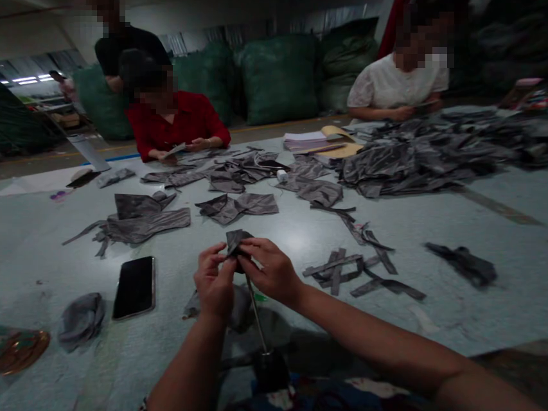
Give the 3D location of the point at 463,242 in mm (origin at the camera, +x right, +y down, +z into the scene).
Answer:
(412, 110, 499)

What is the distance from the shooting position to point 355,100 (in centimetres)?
128.0

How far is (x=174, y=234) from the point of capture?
528 mm

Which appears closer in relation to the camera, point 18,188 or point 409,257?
point 409,257

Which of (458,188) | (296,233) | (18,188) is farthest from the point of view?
(18,188)

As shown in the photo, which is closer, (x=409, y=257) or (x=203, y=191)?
(x=409, y=257)

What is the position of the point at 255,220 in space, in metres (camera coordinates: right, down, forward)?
(-0.057, 0.059, 0.567)

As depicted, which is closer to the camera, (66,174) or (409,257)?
(409,257)

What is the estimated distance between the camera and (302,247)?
48.4 centimetres

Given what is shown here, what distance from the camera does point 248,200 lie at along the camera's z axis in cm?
63.9

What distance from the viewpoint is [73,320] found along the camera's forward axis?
311 mm

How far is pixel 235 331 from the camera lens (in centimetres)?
32.3

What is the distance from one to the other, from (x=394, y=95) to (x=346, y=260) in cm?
132.9

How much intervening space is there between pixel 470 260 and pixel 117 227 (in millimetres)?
804

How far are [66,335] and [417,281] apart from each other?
662mm

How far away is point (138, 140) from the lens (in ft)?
3.059

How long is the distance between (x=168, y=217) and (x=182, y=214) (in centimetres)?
4.3

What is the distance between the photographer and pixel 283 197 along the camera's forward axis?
2.191ft

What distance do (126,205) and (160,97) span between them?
85.4 centimetres

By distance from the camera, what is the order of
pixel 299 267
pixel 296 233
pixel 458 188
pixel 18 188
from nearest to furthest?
pixel 299 267
pixel 296 233
pixel 458 188
pixel 18 188

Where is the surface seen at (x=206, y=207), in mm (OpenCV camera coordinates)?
(-203, 10, 569)

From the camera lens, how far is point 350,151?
0.912m

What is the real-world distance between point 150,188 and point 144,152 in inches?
15.50
